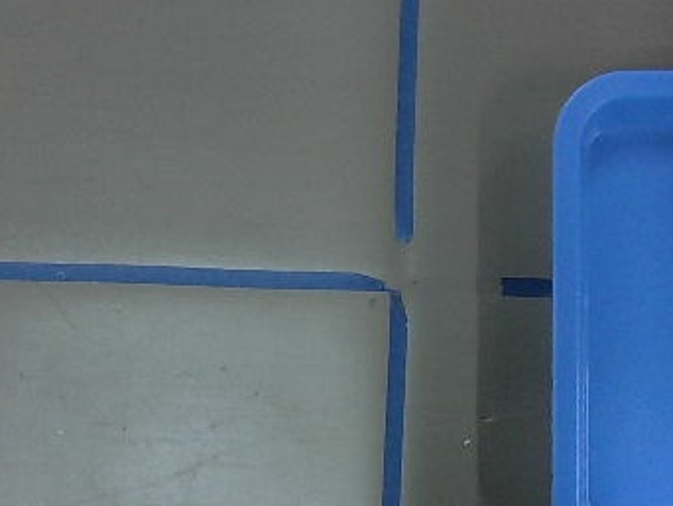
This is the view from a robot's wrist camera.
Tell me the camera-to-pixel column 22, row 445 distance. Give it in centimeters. 51.3cm
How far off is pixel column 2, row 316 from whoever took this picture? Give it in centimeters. 51.7cm
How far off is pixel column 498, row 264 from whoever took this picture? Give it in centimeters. 50.6cm
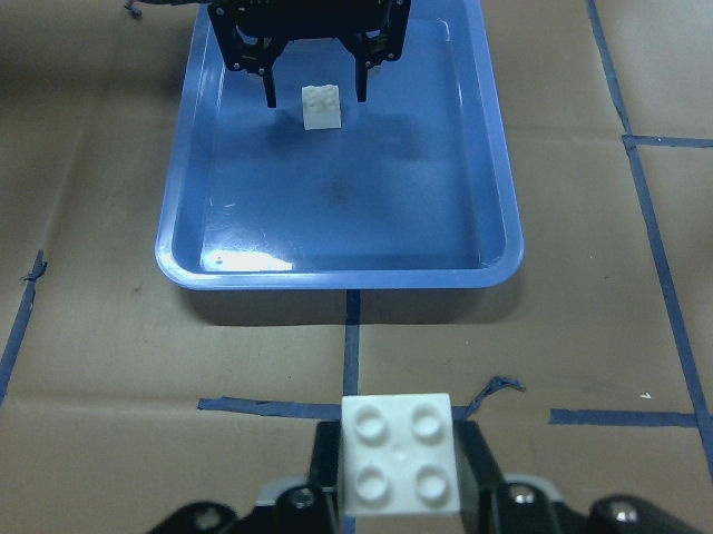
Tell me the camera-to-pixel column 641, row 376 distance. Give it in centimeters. 36.0cm
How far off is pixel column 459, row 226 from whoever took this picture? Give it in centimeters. 41.5cm
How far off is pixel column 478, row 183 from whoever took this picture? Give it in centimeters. 42.5cm
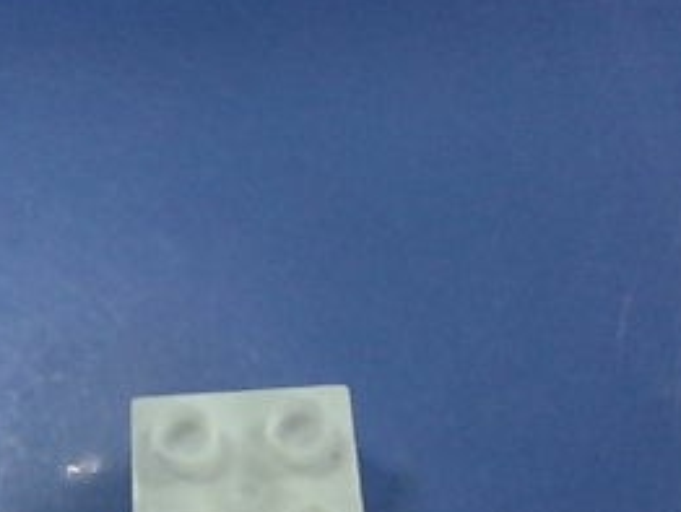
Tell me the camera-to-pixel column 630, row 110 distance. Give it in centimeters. 23.2cm
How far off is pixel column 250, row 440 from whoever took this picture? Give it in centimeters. 17.2cm
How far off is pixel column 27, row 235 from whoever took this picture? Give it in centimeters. 21.2cm
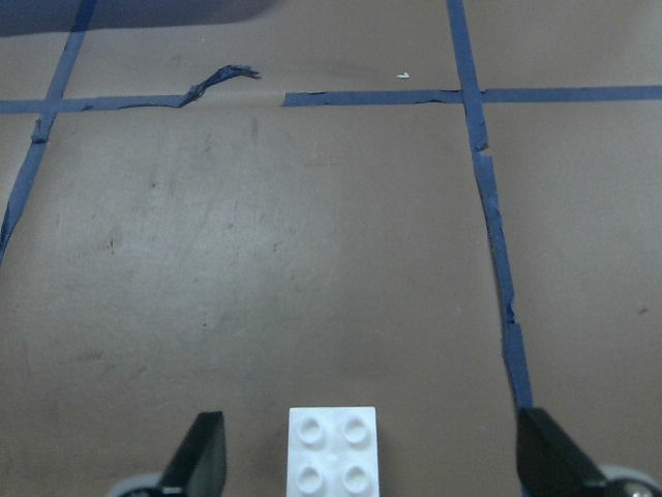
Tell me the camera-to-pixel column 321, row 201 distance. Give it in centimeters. 23.9cm
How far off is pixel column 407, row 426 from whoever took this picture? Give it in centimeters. 19.0cm
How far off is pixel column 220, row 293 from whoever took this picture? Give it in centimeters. 21.9cm
